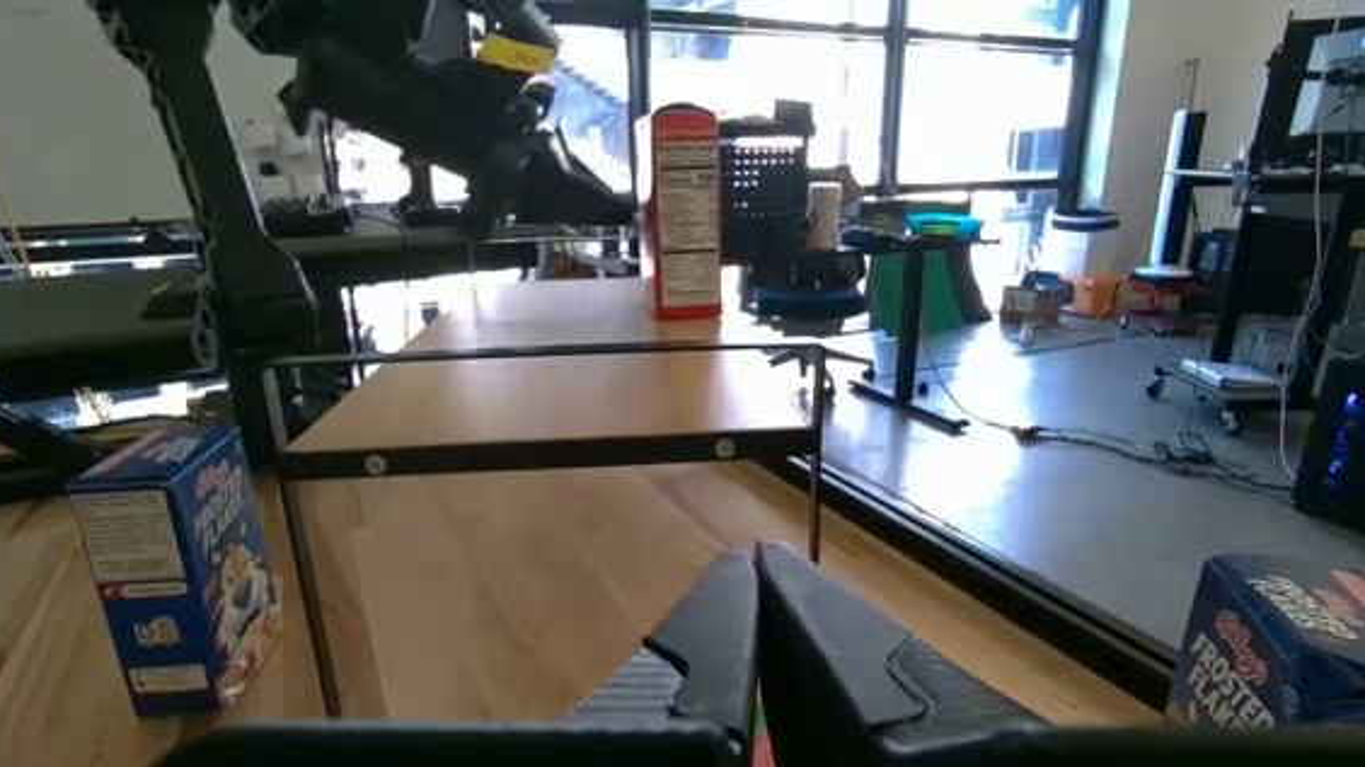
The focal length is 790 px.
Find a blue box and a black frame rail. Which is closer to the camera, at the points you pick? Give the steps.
Blue box: pixel (168, 516), depth ≈ 33.4 cm
Black frame rail: pixel (468, 458), depth ≈ 28.8 cm
Depths: 28.8 < 33.4
Closer: black frame rail
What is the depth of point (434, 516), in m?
0.57
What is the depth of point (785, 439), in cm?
29.4
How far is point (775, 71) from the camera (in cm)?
394.2
